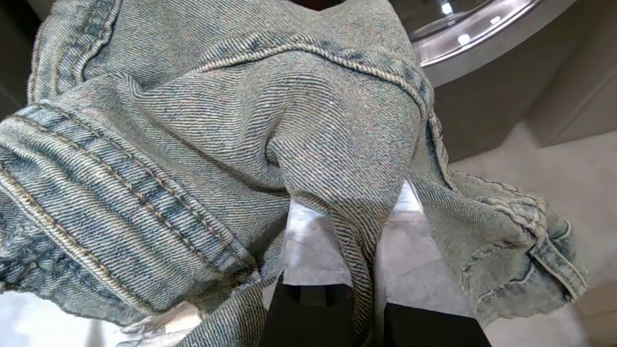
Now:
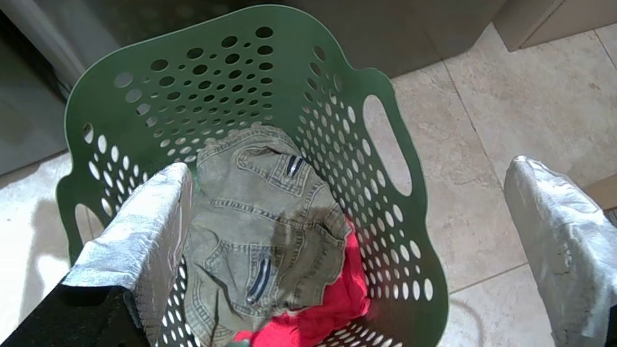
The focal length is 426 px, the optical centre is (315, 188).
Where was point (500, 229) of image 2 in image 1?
[533, 317]
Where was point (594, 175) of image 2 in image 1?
out of view
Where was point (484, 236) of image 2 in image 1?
[517, 323]
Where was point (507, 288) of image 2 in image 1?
out of view
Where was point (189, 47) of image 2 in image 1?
hidden
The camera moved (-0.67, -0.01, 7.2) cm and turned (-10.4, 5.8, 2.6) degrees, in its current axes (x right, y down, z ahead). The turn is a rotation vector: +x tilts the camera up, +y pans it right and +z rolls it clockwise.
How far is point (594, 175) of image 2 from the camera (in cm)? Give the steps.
Match in image 1: out of view, so can't triangulate
Depth: about 72.2 cm
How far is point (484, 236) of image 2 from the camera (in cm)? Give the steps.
Match in image 1: (517, 323)
Lens distortion: small
Without the rotation = (517, 323) rotated by (10.4, -5.8, -2.6) degrees = (464, 230)
Disparity in x = 464 - 484 = -20 px
Pixels from centre = 464 - 315 = 149 px
Depth = (focal length * move right - pixels from centre * move ahead) / disparity = (426 * (-0.67) - 149 * 7.2) / (-20) = (-285.42 - 1072.8) / (-20) = -1358.22 / (-20) = 67.9 cm
